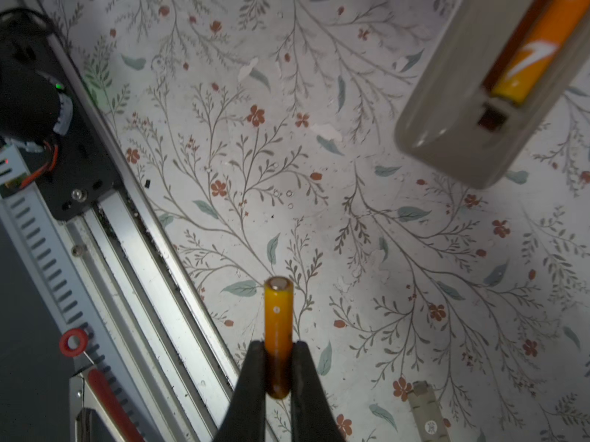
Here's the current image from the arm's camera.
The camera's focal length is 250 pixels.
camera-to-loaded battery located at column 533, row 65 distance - 8.6 cm
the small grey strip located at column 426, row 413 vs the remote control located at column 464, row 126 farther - The small grey strip
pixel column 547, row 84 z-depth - 8.9 cm
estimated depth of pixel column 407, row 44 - 25.2 cm
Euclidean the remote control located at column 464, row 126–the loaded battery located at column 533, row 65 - 2.6 cm
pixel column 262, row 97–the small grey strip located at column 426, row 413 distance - 31.8 cm
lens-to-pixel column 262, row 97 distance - 24.4 cm
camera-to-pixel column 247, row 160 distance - 24.1 cm
